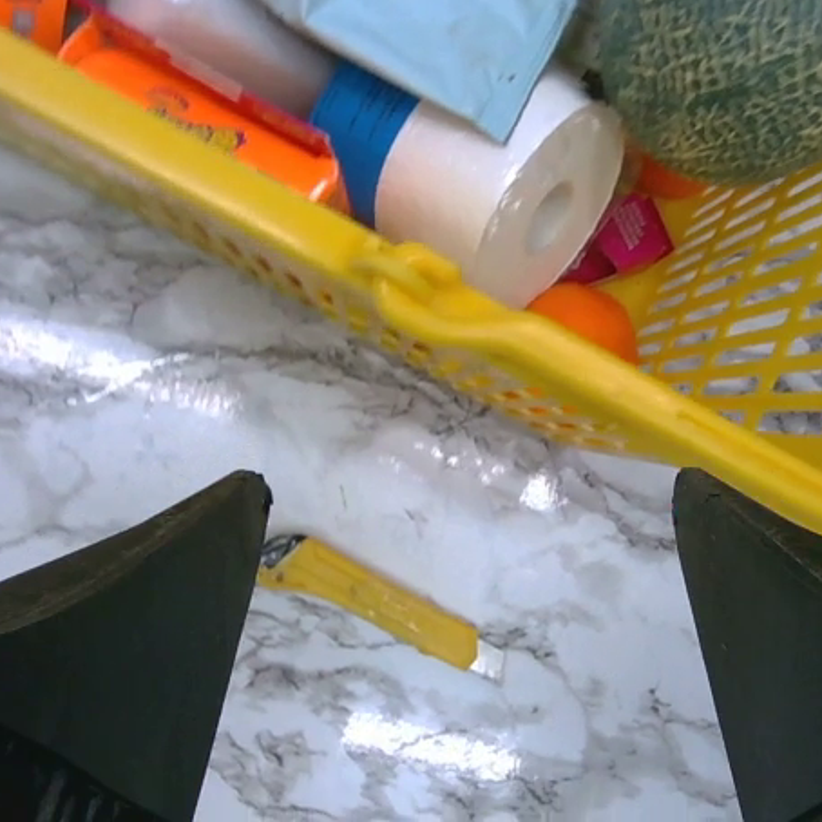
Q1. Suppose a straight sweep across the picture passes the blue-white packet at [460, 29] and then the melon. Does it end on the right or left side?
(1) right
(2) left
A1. (1)

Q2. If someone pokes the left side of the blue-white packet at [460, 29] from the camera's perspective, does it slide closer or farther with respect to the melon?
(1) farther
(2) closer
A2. (2)

